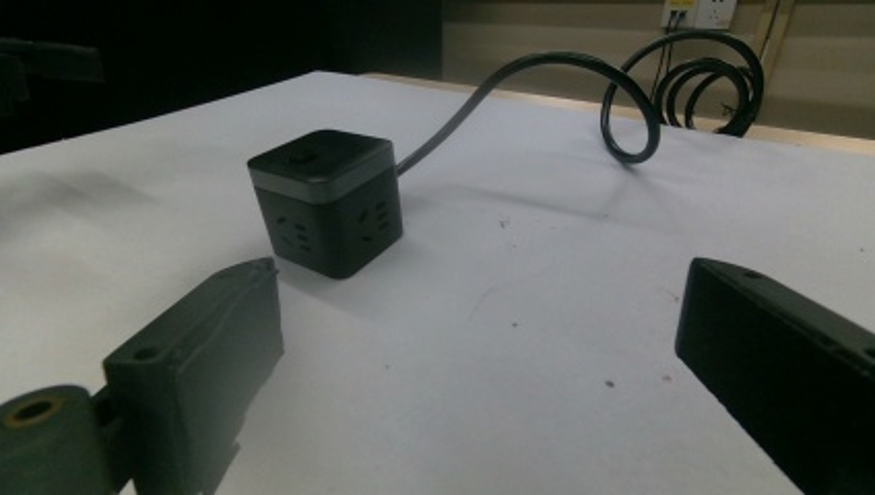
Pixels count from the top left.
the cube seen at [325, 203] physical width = 7 centimeters
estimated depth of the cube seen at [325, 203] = 21 centimeters
